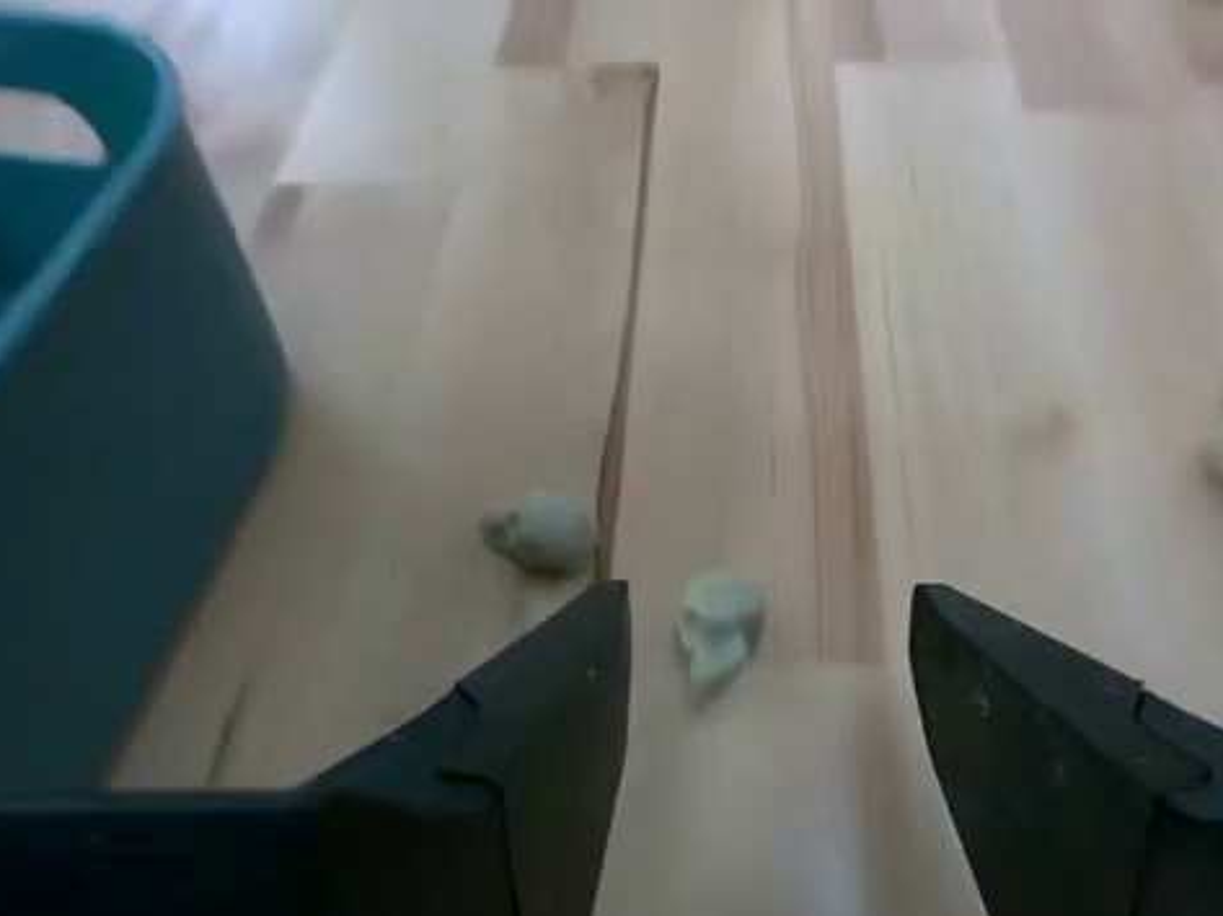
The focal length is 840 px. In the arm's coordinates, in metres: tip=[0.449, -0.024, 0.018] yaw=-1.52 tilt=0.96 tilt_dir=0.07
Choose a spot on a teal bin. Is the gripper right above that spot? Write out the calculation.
Teal bin: at (45, 467)
Where the gripper would land: (769, 678)
Offset right in the image ~ -0.088 m
Offset up in the image ~ 0.009 m
Image right, in the arm's axes = (cos(yaw), sin(yaw)) = (cos(-1.52), sin(-1.52)) = (0.051, -0.999)
Image up, in the arm's axes = (-sin(yaw), cos(yaw)) = (0.999, 0.051)
Move = offset right * image right + offset up * image up = -0.088 * (0.051, -0.999) + 0.009 * (0.999, 0.051) = (0.005, 0.088) m
New position = tip + move = (0.449, -0.024) + (0.005, 0.088) = (0.454, 0.064) m
Distance to move = sqrt(0.005**2 + 0.088**2) = 0.088 m
Lined up (within 0.02 m)? 0.088 >= 0.02, so no
